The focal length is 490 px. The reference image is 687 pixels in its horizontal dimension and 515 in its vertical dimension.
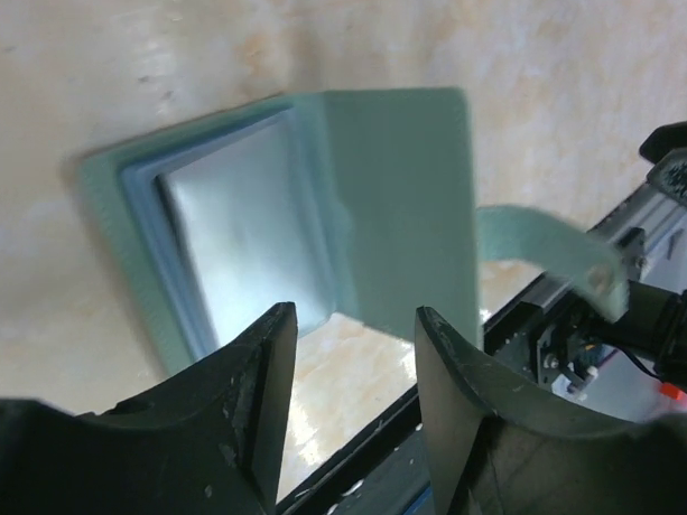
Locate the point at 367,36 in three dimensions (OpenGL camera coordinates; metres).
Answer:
(0.010, 0.095, -0.207)

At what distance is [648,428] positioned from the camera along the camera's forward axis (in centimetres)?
3.3

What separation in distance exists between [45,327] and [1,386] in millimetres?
22

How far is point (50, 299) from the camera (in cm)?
15.6

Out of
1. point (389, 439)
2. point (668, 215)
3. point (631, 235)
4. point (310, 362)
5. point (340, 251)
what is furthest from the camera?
point (668, 215)

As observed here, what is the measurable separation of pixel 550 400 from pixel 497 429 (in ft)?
0.08

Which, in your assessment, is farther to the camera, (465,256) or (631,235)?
(631,235)

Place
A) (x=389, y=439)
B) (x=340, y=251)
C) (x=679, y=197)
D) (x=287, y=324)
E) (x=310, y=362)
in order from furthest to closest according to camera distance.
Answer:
1. (x=389, y=439)
2. (x=310, y=362)
3. (x=340, y=251)
4. (x=679, y=197)
5. (x=287, y=324)

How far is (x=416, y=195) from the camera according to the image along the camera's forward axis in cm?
17.4

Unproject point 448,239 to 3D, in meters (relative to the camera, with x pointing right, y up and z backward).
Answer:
(0.038, 0.007, -0.173)

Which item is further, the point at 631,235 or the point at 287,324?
the point at 631,235

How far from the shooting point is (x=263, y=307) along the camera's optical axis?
0.693ft

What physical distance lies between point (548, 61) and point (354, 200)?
190 millimetres

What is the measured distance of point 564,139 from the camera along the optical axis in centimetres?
34.1

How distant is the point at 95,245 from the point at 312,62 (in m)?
0.11

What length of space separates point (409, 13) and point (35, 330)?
197 mm

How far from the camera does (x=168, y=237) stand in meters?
0.17

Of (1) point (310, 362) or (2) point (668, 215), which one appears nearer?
(1) point (310, 362)

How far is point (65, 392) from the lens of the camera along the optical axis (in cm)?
16.7

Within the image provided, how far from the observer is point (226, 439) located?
6.8 centimetres

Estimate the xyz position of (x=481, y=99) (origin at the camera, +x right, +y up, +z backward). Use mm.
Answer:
(77, 89, -269)

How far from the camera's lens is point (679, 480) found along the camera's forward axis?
0.03 m

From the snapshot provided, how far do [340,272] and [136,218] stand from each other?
0.09m
